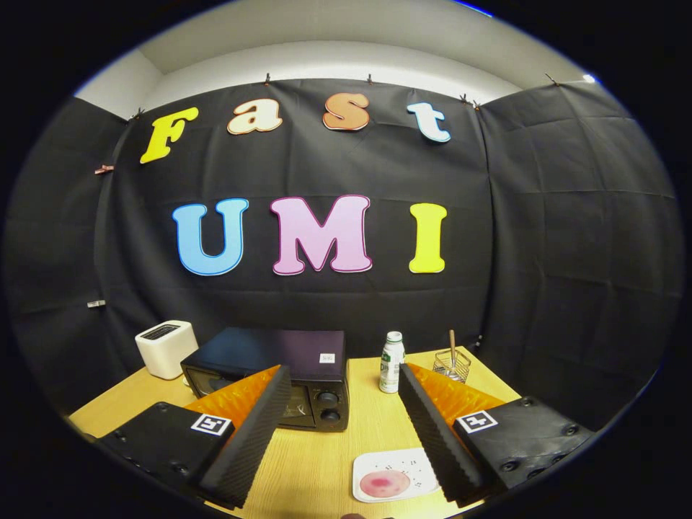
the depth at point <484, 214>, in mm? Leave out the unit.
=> 960
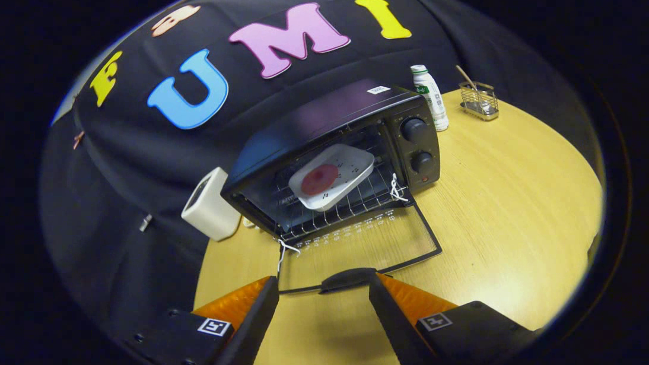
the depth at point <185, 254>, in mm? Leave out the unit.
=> 678
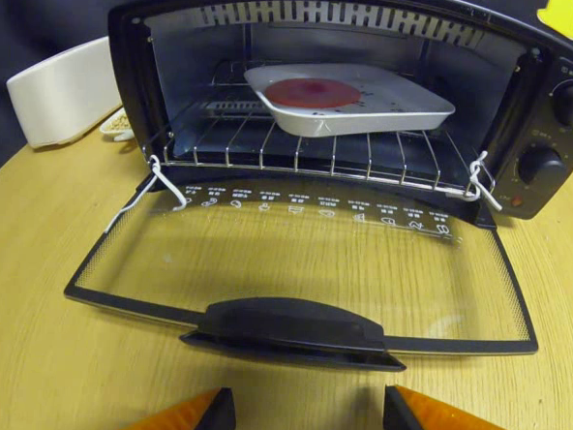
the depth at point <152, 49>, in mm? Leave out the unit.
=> 180
